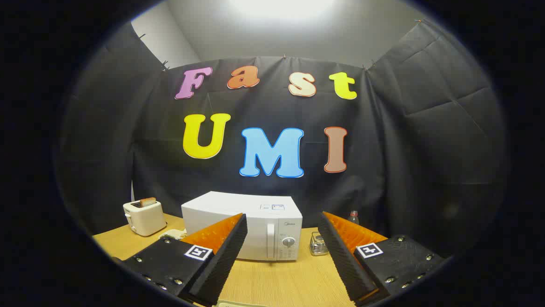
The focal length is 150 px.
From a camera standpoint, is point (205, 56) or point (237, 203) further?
point (205, 56)

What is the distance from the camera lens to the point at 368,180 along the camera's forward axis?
0.73 metres

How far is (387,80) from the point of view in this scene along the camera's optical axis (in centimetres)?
68.1

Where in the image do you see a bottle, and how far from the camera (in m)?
[353,216], 0.454 m

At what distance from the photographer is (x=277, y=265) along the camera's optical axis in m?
0.38

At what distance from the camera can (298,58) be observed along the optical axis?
0.94m

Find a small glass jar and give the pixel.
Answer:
[318,244]

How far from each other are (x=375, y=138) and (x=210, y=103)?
1066mm

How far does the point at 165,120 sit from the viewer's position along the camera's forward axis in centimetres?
84.1

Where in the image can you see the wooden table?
(285,283)

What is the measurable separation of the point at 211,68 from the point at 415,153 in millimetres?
1485

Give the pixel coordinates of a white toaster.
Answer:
[145,215]

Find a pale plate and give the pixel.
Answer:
[240,304]

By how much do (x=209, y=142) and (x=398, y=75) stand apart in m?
1.27

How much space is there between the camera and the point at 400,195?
1.874 ft

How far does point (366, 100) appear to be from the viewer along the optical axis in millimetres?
822

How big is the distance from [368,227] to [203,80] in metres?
1.57

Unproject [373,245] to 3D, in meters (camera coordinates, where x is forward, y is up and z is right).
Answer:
(0.065, -0.069, 0.063)

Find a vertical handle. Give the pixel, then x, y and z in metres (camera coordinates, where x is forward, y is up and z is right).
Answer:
(270, 242), at (0.394, -0.312, -0.012)

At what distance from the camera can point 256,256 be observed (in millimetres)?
395

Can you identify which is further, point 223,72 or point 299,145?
point 223,72

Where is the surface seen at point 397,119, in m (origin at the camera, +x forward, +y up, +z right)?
(0.657, 0.240, 0.735)

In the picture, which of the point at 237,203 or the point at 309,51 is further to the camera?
the point at 309,51
